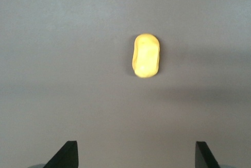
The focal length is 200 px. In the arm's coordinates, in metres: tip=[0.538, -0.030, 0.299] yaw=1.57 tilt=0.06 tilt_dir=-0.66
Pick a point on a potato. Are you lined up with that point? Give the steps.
Potato: at (148, 56)
Spot straight below the gripper: (150, 87)
Gap right in the image ≈ -0.001 m
Gap up in the image ≈ 0.074 m
Image right, in the arm's axes = (cos(yaw), sin(yaw)) = (cos(1.57), sin(1.57)) = (0.001, 1.000)
Image up, in the arm's axes = (-sin(yaw), cos(yaw)) = (-1.000, 0.001)
Move = gap right · image right + gap up · image up = -0.001 · (0.001, 1.000) + 0.074 · (-1.000, 0.001) = (-0.074, -0.001) m
New position = tip + move = (0.538, -0.030) + (-0.074, -0.001) = (0.464, -0.031) m
Length of the move = √((-0.074)² + (-0.001)²) = 0.074 m
Lined up (within 0.02 m)? 0.074 ≥ 0.02, so no
